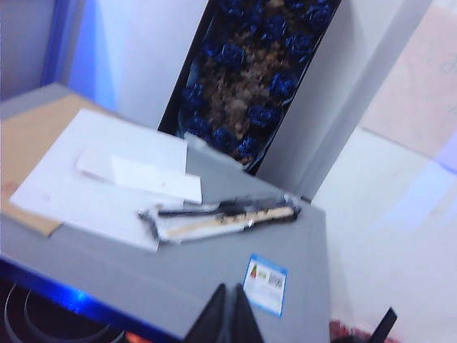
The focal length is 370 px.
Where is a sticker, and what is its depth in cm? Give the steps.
Pixel: (265, 281)
Endpoints: (244, 279), (284, 290)
Apparent span = sqrt((284 - 244)**2 + (290 - 279)**2) = 41 px
Actual span ~ 4.5 cm
Distance = focal length * actual span / apparent span = 370 * 4.5 / 41 = 40.6 cm
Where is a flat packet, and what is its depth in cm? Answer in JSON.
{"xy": [219, 215], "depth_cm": 43.1}
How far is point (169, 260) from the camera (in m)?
0.358
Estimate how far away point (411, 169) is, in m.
0.634
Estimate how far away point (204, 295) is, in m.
0.342
